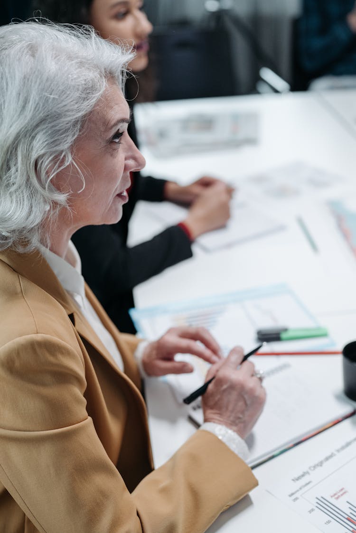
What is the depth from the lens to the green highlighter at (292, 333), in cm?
123.7
